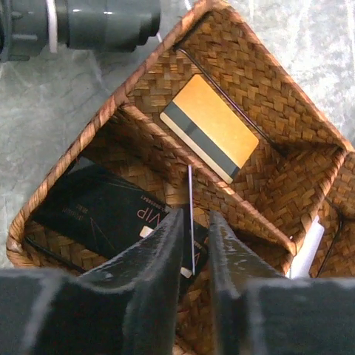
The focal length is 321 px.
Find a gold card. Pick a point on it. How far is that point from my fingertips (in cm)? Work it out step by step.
Where the fingertips would meet: pixel (196, 217), depth ≈ 14.9 cm
Gold card: pixel (211, 125), depth ≈ 27.6 cm
Forward = object depth - fingertip depth = 27.6 - 14.9 = 12.7 cm
Right of the fingertips ≈ 0.8 cm
Down from the fingertips ≈ -6.3 cm
Straight-line distance = sqrt(forward^2 + right^2 + down^2) = sqrt(12.7^2 + 0.8^2 + (-6.3)^2) = 14.2 cm
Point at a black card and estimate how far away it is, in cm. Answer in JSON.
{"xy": [96, 214], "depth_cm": 22.9}
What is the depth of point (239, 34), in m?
0.213
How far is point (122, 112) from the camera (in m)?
0.178
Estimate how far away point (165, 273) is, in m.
0.085
